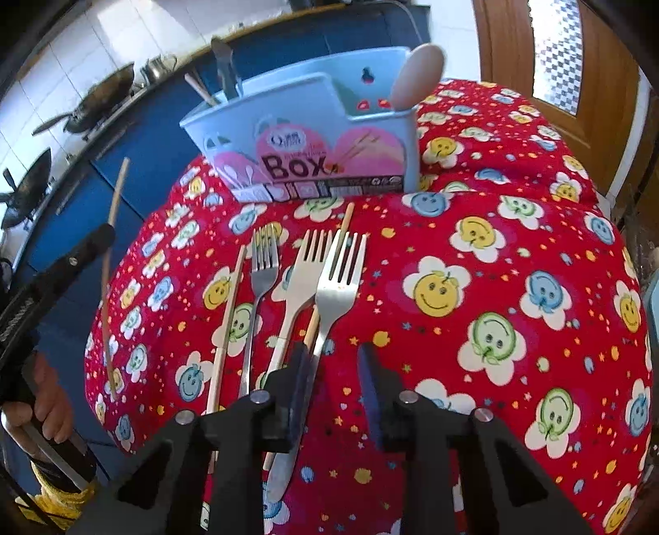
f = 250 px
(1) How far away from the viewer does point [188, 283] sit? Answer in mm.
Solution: Around 208 mm
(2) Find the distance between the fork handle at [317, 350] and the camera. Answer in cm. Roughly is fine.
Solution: Around 14 cm
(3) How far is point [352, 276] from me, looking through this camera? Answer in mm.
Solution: Around 158 mm
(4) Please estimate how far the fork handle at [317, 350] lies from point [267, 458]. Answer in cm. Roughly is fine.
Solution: Around 7 cm
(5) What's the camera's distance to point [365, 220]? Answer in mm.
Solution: Around 180 mm
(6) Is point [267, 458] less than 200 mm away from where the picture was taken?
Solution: Yes
